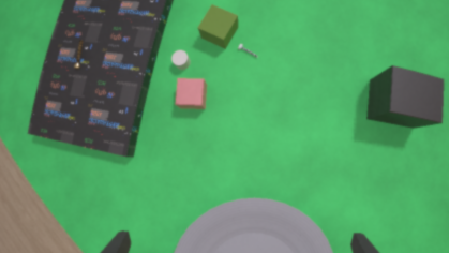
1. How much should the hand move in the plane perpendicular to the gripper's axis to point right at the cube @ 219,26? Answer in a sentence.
Relative to where the gripper currently aims, the cube @ 219,26 lies 1.1 inches to the left and 2.2 inches up.
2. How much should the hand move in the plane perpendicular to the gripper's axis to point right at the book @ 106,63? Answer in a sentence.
Relative to where the gripper currently aims, the book @ 106,63 lies 6.6 inches to the left and 0.8 inches up.
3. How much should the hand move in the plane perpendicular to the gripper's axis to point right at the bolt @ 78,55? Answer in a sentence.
Relative to where the gripper currently aims, the bolt @ 78,55 lies 8.1 inches to the left and 1.4 inches up.
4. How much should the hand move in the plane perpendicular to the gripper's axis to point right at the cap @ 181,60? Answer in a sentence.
Relative to where the gripper currently aims, the cap @ 181,60 lies 2.8 inches to the left and 0.7 inches up.
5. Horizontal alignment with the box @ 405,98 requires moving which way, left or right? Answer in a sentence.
The box @ 405,98 lies to the gripper's right.
